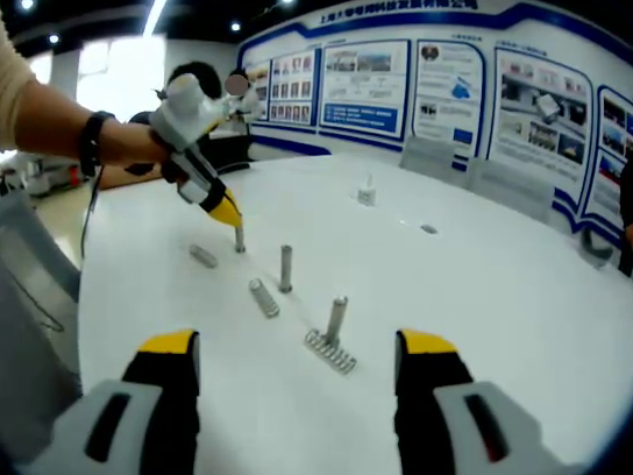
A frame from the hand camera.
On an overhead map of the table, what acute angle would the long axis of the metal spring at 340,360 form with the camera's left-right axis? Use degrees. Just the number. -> 46
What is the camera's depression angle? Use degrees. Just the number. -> 28
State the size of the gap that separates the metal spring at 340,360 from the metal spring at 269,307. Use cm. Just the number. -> 4.2
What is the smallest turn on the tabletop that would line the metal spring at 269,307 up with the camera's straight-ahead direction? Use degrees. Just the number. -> 39
